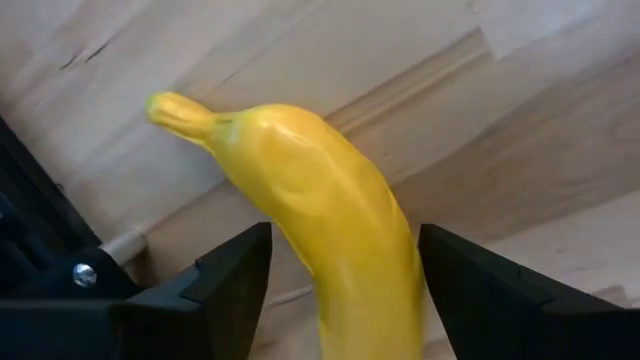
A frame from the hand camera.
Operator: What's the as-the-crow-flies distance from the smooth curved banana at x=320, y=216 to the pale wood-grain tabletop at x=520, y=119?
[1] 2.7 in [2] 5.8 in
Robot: [1] 2.7 in
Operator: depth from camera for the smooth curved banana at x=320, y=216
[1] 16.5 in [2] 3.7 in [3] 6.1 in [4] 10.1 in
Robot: [2] 3.7 in
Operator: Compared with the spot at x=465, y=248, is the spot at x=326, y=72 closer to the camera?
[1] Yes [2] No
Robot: [2] No
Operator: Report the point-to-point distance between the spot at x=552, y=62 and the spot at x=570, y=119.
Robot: 0.7 in
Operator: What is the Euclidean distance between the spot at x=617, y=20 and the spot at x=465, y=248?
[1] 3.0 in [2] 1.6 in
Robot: [1] 3.0 in
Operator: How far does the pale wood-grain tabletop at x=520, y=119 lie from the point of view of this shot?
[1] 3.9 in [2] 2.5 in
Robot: [1] 3.9 in
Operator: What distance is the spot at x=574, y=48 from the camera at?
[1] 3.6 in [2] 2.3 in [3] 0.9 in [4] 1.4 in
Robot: [1] 3.6 in
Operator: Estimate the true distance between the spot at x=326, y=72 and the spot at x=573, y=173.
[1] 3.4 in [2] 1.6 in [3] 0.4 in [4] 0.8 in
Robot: [1] 3.4 in
